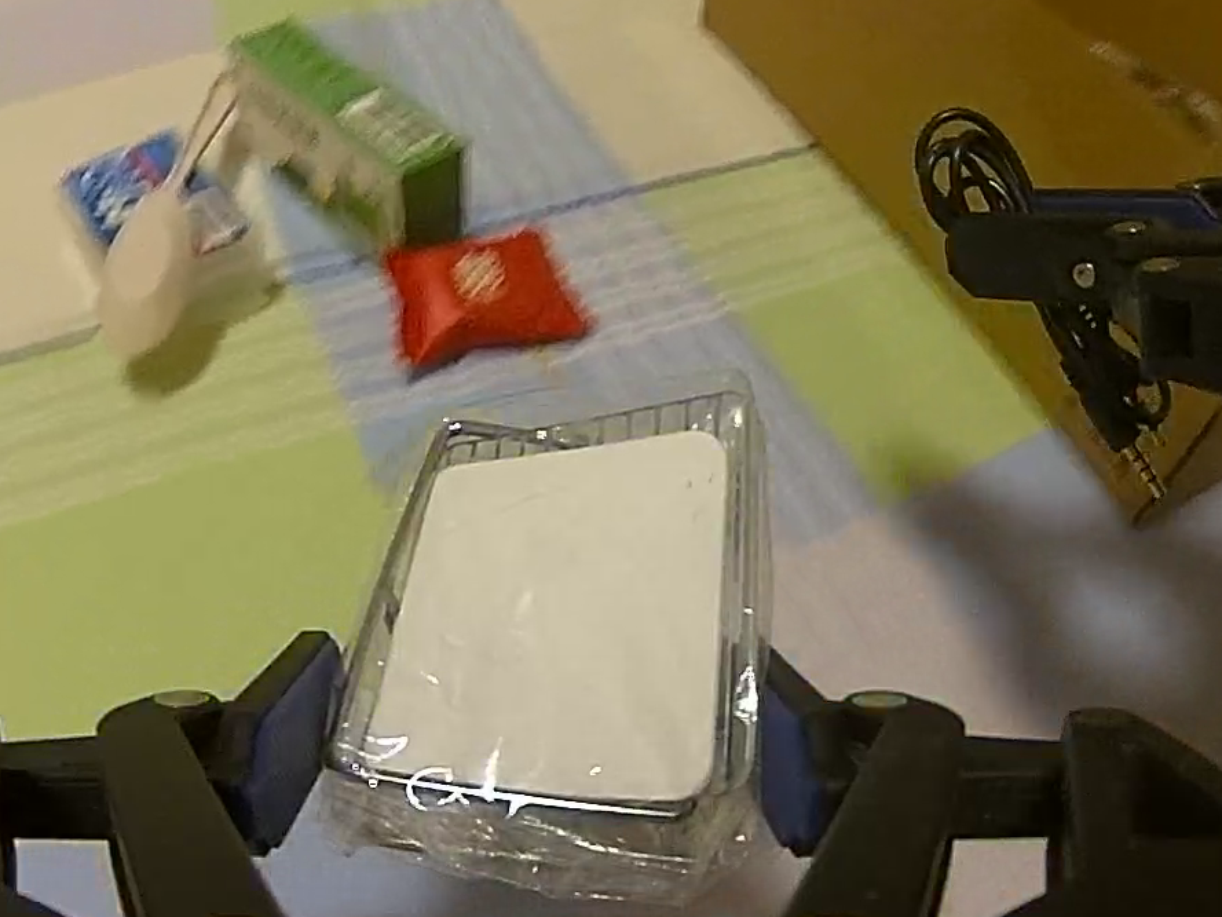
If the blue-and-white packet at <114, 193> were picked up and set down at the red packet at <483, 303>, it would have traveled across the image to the right.
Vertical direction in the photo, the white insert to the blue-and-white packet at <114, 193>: up.
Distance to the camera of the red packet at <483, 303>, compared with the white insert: farther.
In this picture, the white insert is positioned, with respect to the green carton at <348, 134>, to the right.
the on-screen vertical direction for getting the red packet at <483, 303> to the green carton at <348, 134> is up
